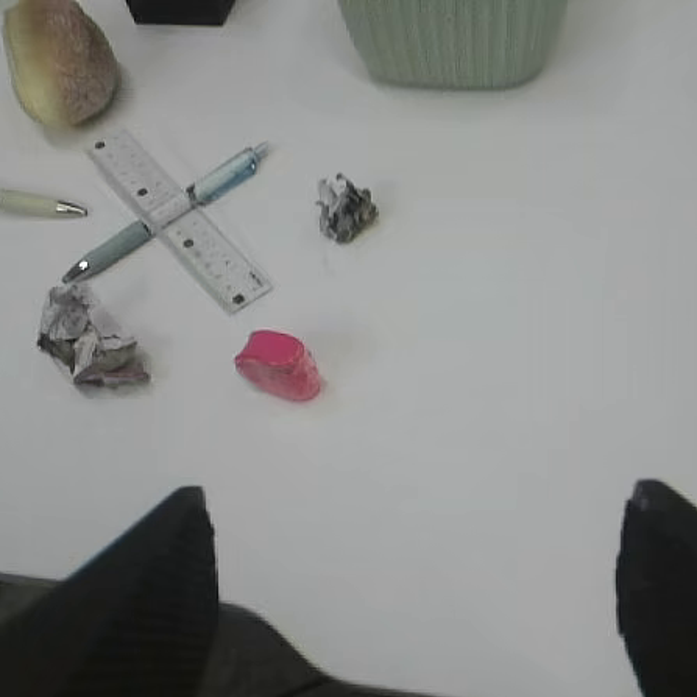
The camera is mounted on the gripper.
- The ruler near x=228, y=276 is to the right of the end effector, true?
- no
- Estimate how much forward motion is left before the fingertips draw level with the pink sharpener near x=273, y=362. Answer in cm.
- About 22.5 centimetres.
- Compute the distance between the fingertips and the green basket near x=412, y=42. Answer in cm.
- The fingertips are 41.5 centimetres from the green basket near x=412, y=42.
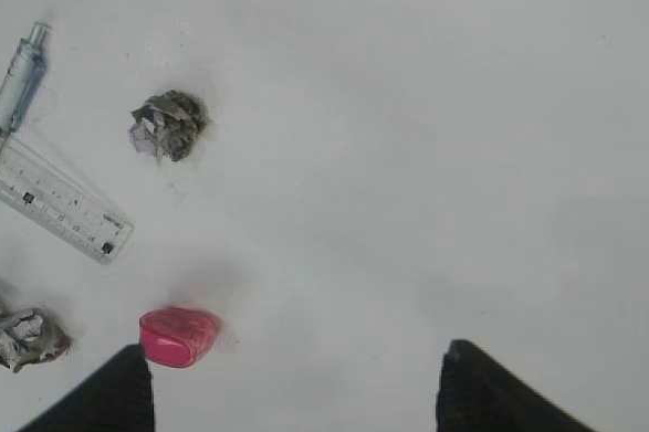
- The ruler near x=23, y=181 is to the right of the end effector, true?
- no
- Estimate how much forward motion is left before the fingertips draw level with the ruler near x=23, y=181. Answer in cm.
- About 19.5 centimetres.
